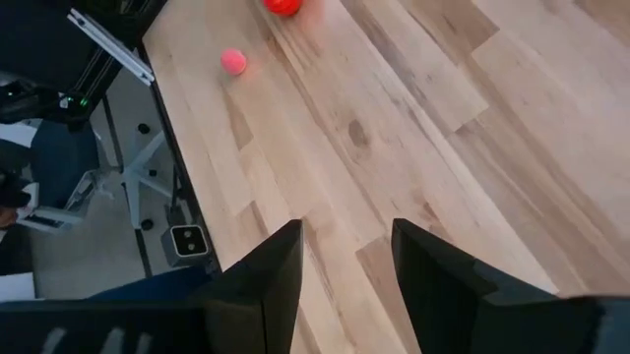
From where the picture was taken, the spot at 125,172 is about 191.7 centimeters away.
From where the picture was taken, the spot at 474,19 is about 27.7 centimeters away.
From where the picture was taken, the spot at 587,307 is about 3.6 centimeters away.
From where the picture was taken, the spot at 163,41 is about 54.4 centimeters away.
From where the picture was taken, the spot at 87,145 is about 144.8 centimeters away.
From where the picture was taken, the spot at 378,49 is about 32.4 centimeters away.
